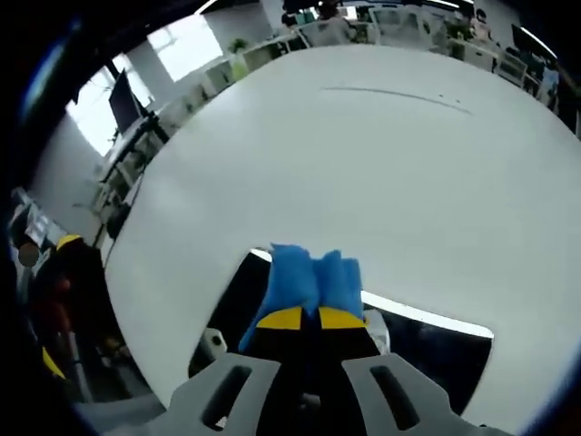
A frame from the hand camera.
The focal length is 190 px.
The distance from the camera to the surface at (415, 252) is 12.9 cm.
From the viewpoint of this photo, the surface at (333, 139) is 22.0 cm away.
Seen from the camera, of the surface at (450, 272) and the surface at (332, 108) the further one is the surface at (332, 108).
